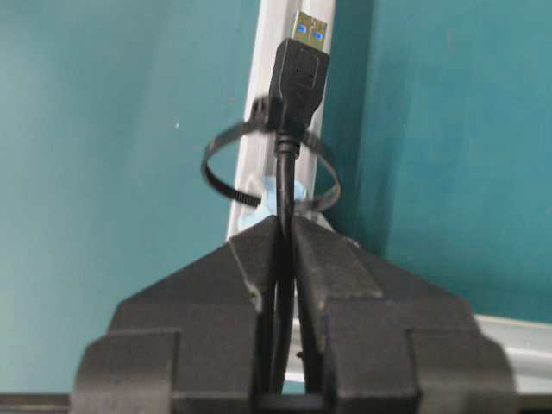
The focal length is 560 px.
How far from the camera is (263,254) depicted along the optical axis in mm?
120

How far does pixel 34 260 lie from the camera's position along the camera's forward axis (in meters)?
0.226

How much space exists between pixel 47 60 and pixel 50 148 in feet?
0.138

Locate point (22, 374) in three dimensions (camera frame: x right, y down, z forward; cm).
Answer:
(-9.6, 6.1, 21.5)

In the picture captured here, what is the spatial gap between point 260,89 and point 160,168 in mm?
54

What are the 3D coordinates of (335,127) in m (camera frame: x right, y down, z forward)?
(0.028, -0.039, 0.247)

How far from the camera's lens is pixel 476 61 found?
0.258 m

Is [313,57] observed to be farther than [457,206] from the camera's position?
No

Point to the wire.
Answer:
(297, 82)

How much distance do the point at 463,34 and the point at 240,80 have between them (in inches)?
4.22

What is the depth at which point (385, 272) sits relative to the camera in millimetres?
107

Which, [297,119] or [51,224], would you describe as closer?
[297,119]

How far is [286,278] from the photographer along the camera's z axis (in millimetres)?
135

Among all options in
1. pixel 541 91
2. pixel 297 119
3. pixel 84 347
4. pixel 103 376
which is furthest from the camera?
pixel 541 91

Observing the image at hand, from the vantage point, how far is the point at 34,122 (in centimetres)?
24.1

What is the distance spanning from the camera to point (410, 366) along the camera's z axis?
0.078 metres

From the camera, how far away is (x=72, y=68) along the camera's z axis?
0.814ft

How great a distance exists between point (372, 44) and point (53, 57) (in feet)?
0.473
